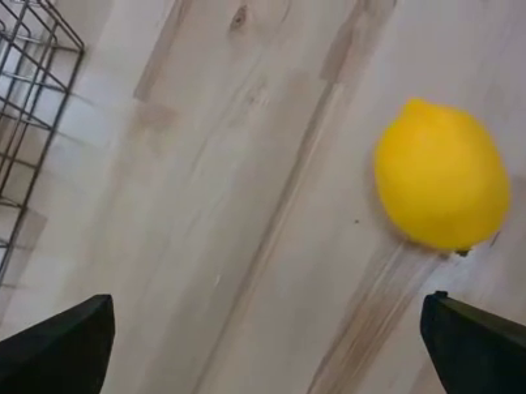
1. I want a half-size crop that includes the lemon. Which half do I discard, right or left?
Left.
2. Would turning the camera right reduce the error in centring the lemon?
Yes.
